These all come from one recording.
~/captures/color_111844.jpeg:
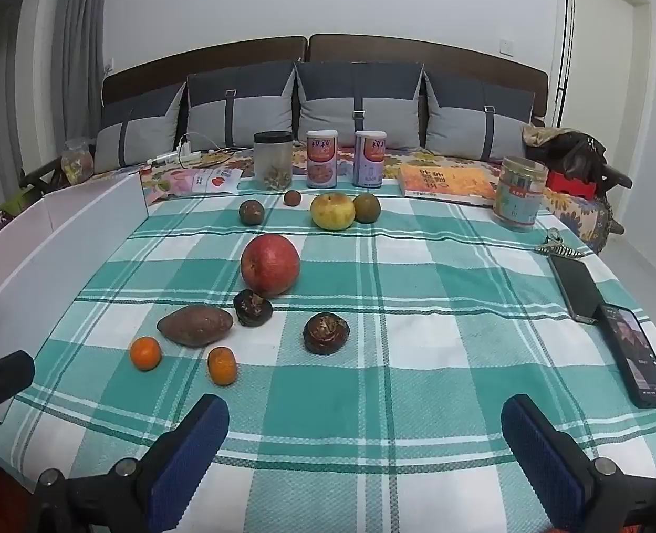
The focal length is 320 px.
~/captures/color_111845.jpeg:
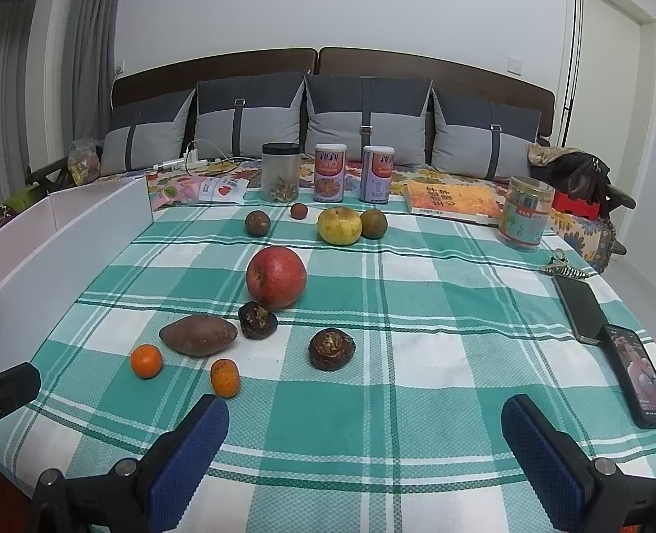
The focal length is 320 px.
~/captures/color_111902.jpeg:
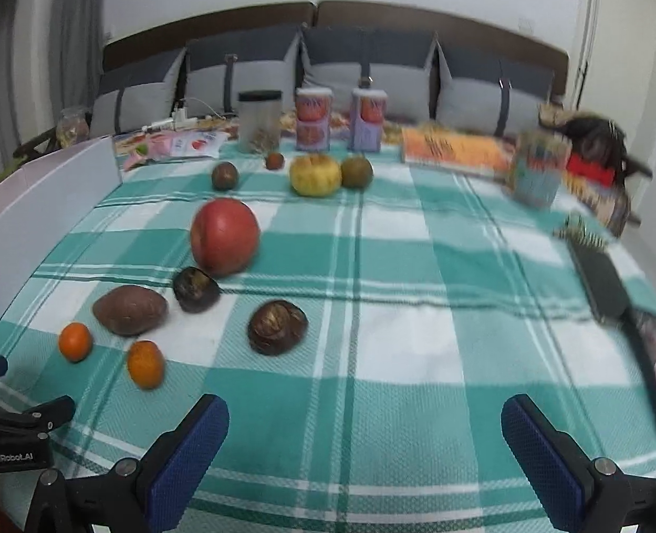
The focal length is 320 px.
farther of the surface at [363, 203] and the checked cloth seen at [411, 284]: The surface at [363, 203].
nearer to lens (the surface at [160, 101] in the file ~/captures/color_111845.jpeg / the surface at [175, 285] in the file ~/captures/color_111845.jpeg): The surface at [175, 285] in the file ~/captures/color_111845.jpeg.
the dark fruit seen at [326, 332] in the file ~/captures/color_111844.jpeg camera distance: 11.2 in.
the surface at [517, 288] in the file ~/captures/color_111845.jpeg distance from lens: 15.9 in.
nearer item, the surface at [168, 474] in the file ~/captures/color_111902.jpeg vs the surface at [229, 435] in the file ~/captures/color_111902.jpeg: The surface at [168, 474] in the file ~/captures/color_111902.jpeg.
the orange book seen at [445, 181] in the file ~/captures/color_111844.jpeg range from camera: 25.7 in.
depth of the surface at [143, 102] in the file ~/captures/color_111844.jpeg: 53.5 in.
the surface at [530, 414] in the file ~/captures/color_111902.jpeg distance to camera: 3.1 in.
